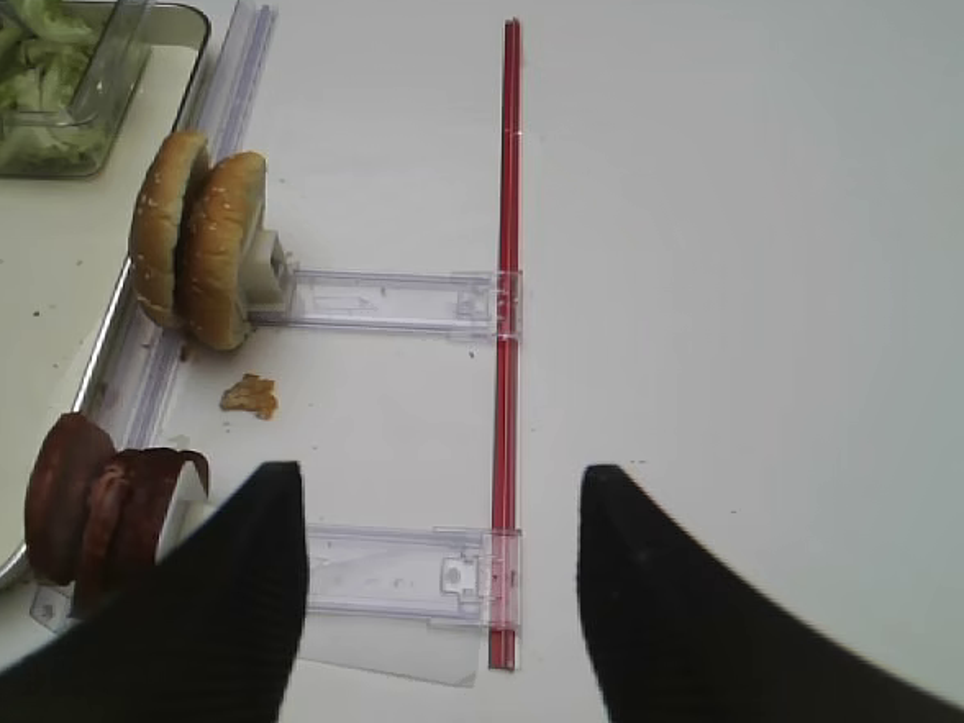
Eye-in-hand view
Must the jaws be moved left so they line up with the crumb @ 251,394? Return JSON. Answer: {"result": true}
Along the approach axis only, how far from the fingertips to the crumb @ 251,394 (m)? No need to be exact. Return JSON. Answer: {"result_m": 0.23}
